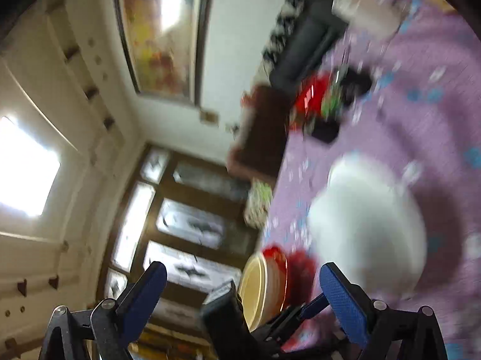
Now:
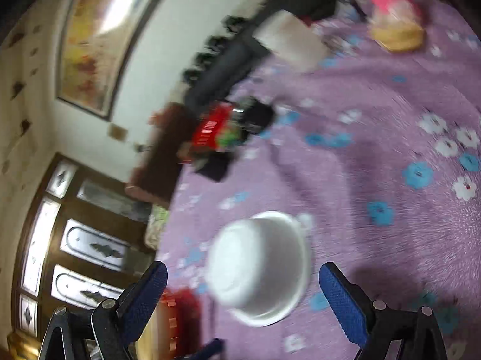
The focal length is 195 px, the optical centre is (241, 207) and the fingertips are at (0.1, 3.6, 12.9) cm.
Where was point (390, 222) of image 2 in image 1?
out of view
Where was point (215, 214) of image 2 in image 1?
[328, 175]
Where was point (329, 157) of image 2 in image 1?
[429, 110]
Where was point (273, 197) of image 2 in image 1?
[383, 152]
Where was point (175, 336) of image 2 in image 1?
[284, 292]
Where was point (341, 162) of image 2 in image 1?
[439, 114]
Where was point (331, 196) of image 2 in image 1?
[435, 145]
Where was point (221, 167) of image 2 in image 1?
[331, 130]
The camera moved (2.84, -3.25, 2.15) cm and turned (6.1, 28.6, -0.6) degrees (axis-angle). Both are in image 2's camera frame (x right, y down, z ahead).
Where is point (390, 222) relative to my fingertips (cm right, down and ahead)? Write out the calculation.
In image 1: out of view, so can't triangulate
Estimated depth ≈ 12.0 cm
Right of the camera ≈ 11.6 cm
Down from the camera ≈ 1.2 cm
Offset = (right, down, depth) - fingertips = (11.6, 1.2, 12.0) - (0.1, 3.6, 12.9) = (11.5, -2.4, -0.9) cm
Is that point where the fingertips would close? no
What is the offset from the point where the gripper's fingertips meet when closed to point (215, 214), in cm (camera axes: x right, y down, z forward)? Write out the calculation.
In image 1: (328, 175)
Lens distortion: too large to triangulate
Estimated depth ≈ 34.9 cm
Right of the camera = (x - centre x) * depth / focal length = (215 - 241) * 34.9 / 195 = -4.7 cm
Down from the camera = (y - centre y) * depth / focal length = (214 - 207) * 34.9 / 195 = 1.3 cm
Offset = (right, down, depth) - fingertips = (-4.7, 1.3, 34.9) - (0.1, 3.6, 12.9) = (-4.8, -2.3, 22.0) cm
Is that point where the fingertips would close? no
